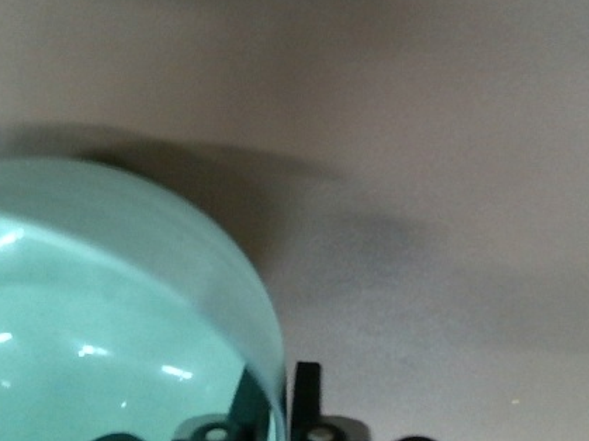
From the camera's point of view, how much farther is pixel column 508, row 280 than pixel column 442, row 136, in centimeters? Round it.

3 centimeters.

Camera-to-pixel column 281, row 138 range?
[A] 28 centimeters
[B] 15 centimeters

B

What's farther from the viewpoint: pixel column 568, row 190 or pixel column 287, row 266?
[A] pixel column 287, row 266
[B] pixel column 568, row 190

A

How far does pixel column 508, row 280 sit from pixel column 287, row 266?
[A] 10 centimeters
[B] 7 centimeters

B

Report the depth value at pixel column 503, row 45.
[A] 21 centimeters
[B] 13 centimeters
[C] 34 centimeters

B

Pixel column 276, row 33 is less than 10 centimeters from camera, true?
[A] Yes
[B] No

B

